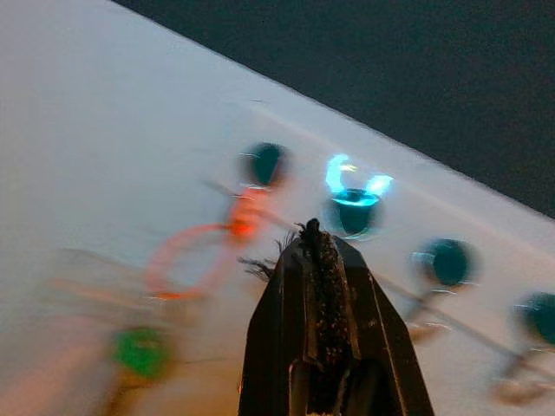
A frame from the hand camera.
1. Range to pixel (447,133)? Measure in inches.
~7 inches.
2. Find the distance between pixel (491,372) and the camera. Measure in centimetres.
~15 centimetres.
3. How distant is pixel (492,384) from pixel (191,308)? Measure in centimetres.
~14 centimetres.
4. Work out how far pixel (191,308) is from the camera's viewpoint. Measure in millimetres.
~163 millimetres.
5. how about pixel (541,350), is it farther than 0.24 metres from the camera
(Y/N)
N.
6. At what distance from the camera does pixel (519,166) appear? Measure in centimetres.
~17 centimetres.
